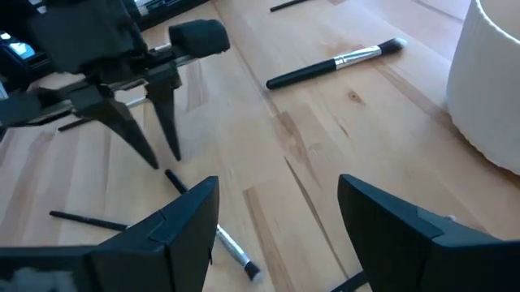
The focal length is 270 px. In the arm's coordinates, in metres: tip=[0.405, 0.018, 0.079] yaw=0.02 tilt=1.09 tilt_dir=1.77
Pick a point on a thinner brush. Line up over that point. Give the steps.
Thinner brush: at (392, 45)
Spot straight below the gripper: (319, 255)
Error right in the image ≈ 0.103 m
Error up in the image ≈ 0.189 m
Image right, in the arm's axes = (cos(yaw), sin(yaw)) = (cos(0.02), sin(0.02)) = (1.000, 0.020)
Image up, in the arm's axes = (-sin(yaw), cos(yaw)) = (-0.020, 1.000)
Move = error right · image right + error up · image up = 0.103 · (1.000, 0.020) + 0.189 · (-0.020, 1.000) = (0.099, 0.191) m
Goal = tip + move = (0.405, 0.018) + (0.099, 0.191) = (0.504, 0.209) m
Distance to move = √(0.099² + 0.191²) = 0.215 m
Already lined up (within 0.02 m)? 0.215 ≥ 0.02, so no
